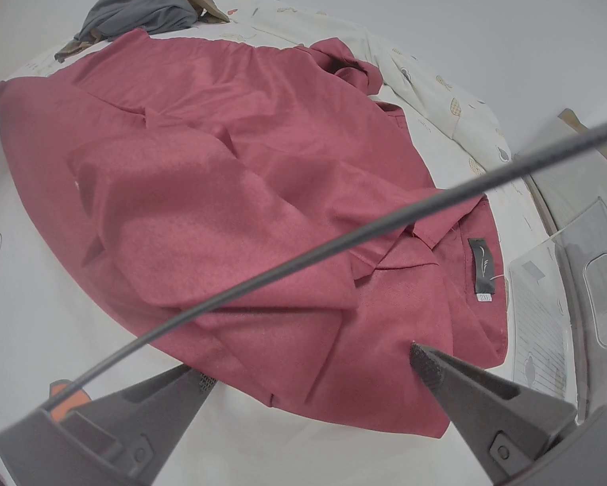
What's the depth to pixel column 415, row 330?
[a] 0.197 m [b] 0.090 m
b
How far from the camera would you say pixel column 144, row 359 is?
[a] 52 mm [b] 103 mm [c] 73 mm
c
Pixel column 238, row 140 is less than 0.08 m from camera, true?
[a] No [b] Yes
a
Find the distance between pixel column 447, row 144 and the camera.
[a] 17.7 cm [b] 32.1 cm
b
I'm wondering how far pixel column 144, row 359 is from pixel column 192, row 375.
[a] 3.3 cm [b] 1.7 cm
a
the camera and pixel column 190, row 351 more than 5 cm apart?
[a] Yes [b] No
a
